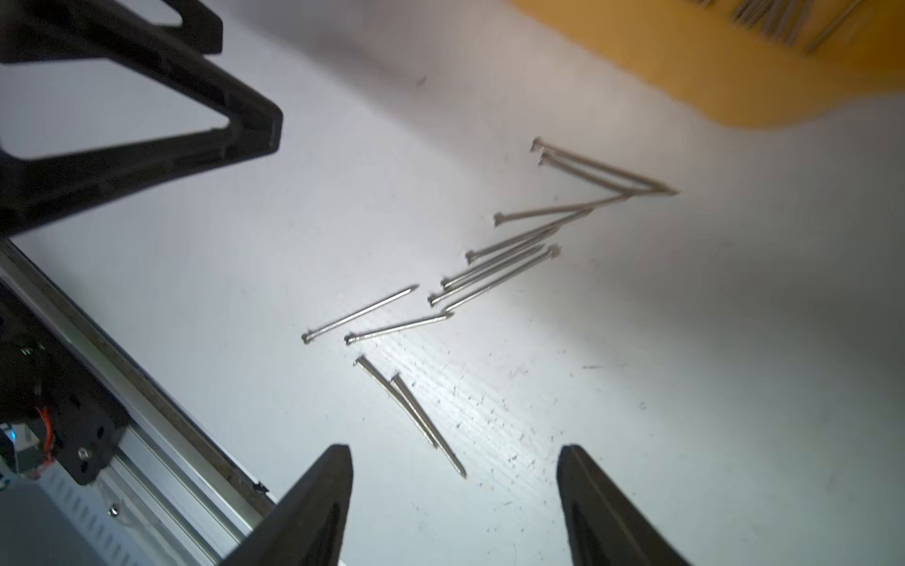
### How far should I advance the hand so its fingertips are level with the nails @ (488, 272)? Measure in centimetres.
Approx. 10.9 centimetres

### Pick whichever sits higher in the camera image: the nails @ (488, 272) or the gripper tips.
The nails @ (488, 272)

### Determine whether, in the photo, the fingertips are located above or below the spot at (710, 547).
Above

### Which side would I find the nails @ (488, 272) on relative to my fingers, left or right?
Right

